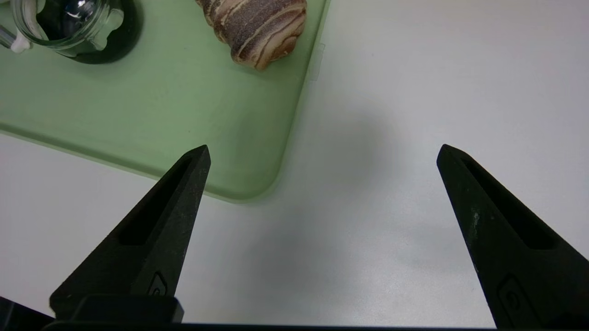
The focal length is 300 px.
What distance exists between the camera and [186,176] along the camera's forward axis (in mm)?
98

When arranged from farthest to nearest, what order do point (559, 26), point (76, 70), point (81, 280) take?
point (76, 70) → point (559, 26) → point (81, 280)

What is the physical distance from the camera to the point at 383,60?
0.230 m

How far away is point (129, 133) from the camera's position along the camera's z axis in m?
0.255

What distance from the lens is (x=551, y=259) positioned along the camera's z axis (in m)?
0.068

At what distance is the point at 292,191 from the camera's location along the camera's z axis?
0.764ft

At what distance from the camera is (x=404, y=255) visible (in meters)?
0.218

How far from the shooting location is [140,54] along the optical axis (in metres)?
0.258

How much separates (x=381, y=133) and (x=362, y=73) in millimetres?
49

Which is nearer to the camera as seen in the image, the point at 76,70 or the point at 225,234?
the point at 225,234

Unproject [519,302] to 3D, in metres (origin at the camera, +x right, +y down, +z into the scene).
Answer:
(0.054, 0.033, 0.072)

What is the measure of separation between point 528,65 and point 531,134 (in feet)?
0.166

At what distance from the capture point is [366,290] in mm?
220

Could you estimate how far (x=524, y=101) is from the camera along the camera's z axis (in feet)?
0.701

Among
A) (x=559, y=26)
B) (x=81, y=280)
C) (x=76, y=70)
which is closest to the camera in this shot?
(x=81, y=280)

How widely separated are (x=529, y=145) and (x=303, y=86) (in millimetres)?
170

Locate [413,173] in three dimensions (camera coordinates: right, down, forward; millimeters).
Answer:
(87, 4, 221)

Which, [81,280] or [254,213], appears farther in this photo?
[254,213]

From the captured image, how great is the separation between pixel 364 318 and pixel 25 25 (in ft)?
1.091

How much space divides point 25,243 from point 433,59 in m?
0.378

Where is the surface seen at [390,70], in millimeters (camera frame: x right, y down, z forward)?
(72, -75, 229)

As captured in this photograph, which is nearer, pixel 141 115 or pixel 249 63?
pixel 249 63

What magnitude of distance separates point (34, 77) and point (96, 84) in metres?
0.066
